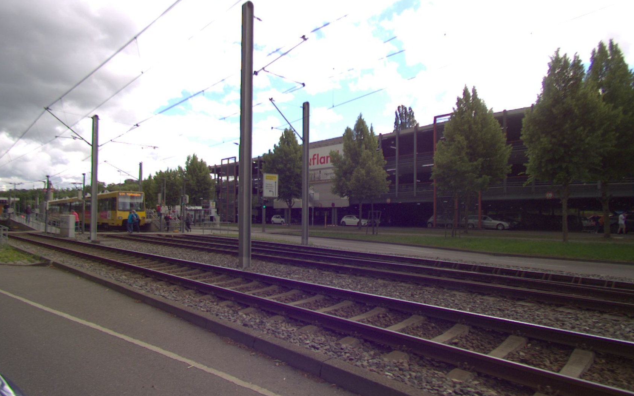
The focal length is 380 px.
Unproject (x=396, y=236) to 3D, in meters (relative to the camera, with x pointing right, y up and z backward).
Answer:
(5.93, -2.83, -28.36)

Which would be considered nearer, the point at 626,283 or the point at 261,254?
the point at 626,283

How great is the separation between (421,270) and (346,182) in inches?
999

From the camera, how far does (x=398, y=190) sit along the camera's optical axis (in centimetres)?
4362

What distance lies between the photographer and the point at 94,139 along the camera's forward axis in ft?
74.1

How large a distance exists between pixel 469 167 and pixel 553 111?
547cm

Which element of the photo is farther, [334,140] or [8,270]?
[334,140]

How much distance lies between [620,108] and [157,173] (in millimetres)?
65429

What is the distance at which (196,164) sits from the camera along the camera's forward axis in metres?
59.8

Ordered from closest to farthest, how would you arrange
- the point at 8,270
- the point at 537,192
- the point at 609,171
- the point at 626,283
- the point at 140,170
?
the point at 626,283 → the point at 8,270 → the point at 609,171 → the point at 537,192 → the point at 140,170

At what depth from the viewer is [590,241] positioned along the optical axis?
72.5ft

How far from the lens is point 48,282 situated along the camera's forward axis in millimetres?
7863

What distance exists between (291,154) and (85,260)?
107ft

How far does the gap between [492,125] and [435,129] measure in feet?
42.4

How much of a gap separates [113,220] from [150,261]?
25513mm

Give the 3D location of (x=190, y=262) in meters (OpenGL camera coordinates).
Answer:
(-3.56, -1.76, -10.48)

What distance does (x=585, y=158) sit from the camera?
20183mm

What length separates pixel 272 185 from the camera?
39267mm

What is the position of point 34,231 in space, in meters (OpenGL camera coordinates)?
(-22.42, -2.56, -29.47)

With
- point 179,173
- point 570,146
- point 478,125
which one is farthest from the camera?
point 179,173

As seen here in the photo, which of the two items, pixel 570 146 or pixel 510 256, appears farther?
pixel 570 146

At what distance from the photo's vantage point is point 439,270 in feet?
30.9

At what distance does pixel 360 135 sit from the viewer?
3724 centimetres
